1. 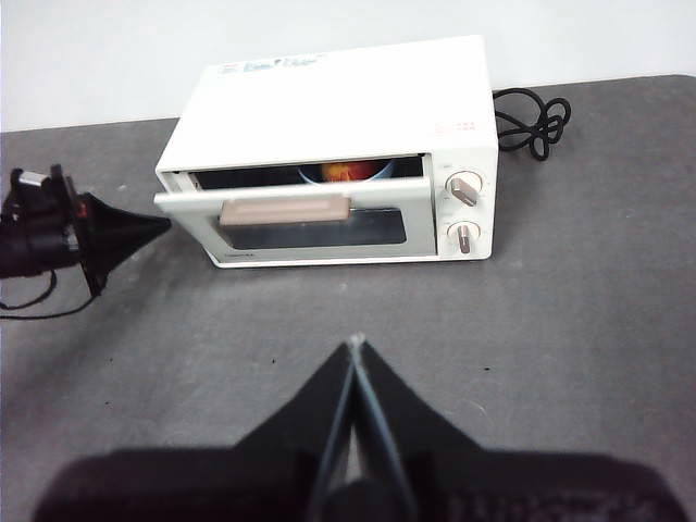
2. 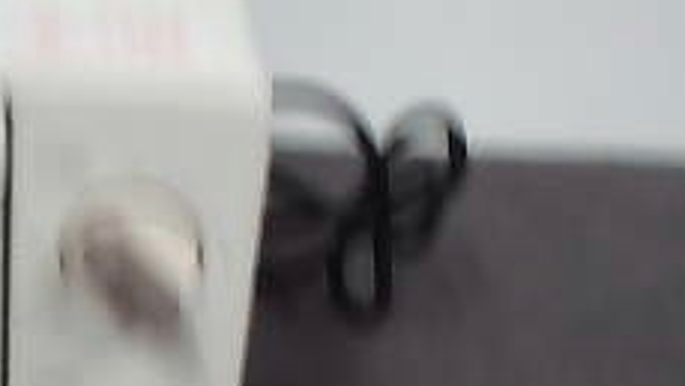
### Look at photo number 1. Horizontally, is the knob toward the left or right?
Right

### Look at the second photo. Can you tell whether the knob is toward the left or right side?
Left

